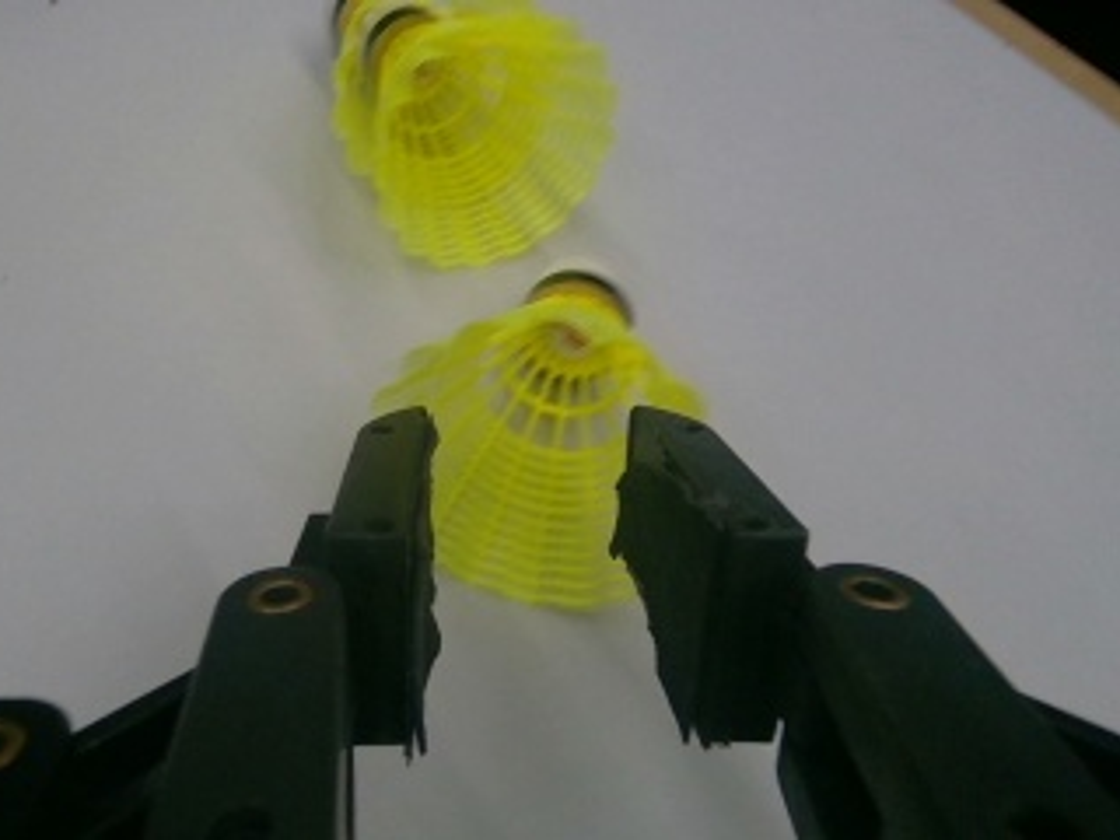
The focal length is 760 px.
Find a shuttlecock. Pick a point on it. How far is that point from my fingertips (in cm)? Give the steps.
Where the fingertips would meet: pixel (524, 464), depth ~ 11.2 cm
Shuttlecock: pixel (474, 113), depth ~ 21.4 cm
Forward = object depth - fingertip depth = 21.4 - 11.2 = 10.2 cm
Right of the fingertips ~ -0.6 cm
Down from the fingertips ~ -9.3 cm
Straight-line distance = sqrt(forward**2 + right**2 + down**2) = sqrt(10.2**2 + (-0.6)**2 + (-9.3)**2) = 13.8 cm
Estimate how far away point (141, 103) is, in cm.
21.8
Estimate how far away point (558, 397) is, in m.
0.172
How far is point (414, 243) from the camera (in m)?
0.200
